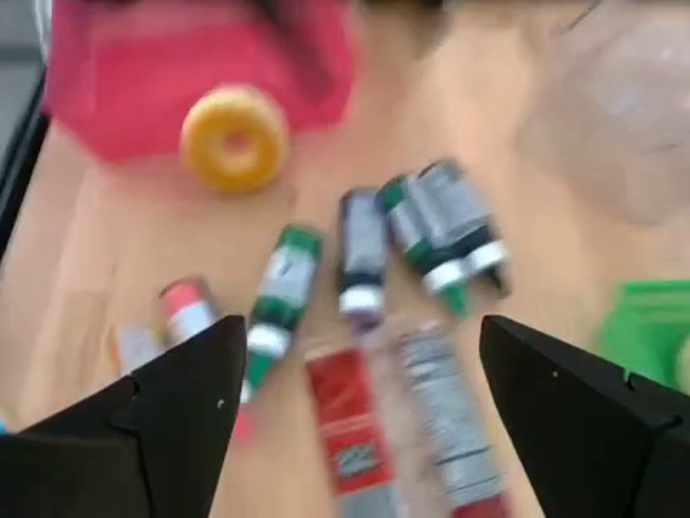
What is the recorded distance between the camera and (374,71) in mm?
470

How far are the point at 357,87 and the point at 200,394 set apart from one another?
16.98 inches

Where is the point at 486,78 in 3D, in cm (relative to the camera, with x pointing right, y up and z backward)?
(14.1, 18.1, -47.0)

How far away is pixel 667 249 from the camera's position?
0.39m

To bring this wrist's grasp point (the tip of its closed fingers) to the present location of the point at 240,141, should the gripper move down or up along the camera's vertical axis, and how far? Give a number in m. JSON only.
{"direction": "up", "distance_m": 0.110}

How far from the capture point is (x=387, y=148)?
1.392ft

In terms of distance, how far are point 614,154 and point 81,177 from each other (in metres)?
0.47

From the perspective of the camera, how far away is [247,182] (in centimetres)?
38.7

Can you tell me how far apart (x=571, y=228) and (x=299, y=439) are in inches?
10.84

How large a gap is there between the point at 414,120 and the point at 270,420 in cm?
29.6

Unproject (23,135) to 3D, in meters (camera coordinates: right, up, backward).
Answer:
(-0.295, 0.113, -0.412)

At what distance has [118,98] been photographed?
43.1 centimetres

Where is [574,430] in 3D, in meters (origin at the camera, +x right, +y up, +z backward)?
(0.037, -0.028, -0.076)

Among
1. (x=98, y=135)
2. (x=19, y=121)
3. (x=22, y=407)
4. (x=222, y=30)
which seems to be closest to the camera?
(x=22, y=407)

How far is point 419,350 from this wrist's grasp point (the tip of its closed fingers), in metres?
0.22

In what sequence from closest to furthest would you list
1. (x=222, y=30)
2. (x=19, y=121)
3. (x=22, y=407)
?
1. (x=22, y=407)
2. (x=19, y=121)
3. (x=222, y=30)

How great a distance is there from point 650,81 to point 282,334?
447mm

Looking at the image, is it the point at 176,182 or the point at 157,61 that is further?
the point at 157,61

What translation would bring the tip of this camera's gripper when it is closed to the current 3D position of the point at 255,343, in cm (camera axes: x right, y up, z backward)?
(-6.7, -3.9, -20.3)

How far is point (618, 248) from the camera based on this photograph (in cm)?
38.7

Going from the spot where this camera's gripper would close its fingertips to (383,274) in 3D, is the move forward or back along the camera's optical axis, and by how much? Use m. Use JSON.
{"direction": "forward", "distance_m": 0.227}

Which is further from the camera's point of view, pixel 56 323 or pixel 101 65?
pixel 101 65

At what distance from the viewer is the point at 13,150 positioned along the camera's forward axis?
40.4 cm

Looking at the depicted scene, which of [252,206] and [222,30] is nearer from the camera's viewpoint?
[252,206]

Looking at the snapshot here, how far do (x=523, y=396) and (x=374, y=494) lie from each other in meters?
0.23

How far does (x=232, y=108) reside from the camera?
345 millimetres

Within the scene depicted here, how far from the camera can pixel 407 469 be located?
0.29m
